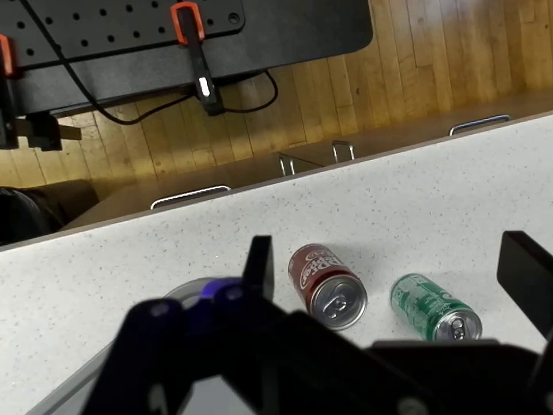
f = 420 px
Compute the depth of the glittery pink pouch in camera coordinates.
This photo doesn't show any glittery pink pouch.
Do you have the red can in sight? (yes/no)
yes
